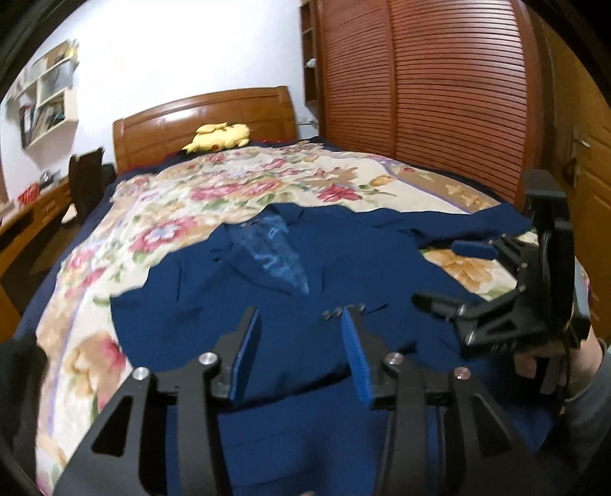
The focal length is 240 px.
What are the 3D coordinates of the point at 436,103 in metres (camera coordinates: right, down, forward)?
(0.557, -0.630, 0.720)

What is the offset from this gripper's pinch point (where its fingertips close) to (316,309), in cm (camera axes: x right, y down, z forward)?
(1.6, 4.1, 18.0)

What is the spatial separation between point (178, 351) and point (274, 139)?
1814mm

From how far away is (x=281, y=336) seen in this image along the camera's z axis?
27.1 centimetres

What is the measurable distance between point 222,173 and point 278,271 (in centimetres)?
93.9

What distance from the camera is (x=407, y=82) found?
31.11 inches

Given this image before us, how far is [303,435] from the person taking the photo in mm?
163

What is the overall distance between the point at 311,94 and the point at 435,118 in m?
1.33

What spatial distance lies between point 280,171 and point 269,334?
87.7 cm

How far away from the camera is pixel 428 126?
0.81 metres

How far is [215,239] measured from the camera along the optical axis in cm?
48.1

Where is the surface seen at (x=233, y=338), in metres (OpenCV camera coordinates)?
(-0.030, 0.036, 0.091)

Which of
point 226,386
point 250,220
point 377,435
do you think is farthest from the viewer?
point 250,220

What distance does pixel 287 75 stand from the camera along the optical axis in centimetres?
160.8

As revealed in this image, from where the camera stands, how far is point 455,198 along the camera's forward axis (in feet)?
1.92

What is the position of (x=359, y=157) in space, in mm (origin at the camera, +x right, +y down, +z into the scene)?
(237, -410, 921)

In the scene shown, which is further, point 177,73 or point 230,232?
point 177,73

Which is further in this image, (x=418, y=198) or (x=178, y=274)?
(x=418, y=198)

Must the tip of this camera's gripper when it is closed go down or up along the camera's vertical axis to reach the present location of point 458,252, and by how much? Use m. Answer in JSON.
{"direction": "up", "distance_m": 0.036}

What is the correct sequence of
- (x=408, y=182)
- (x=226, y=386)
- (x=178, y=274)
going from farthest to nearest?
(x=408, y=182) > (x=178, y=274) > (x=226, y=386)

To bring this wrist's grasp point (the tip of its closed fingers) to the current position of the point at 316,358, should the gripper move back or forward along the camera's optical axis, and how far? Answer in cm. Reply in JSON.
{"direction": "forward", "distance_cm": 9.7}

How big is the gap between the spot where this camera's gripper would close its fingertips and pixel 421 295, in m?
0.10

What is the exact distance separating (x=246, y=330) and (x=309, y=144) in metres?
1.68

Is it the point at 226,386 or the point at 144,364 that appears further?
the point at 144,364

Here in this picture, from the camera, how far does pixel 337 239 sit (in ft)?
1.48

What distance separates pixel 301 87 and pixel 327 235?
6.260ft

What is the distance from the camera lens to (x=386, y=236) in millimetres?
418
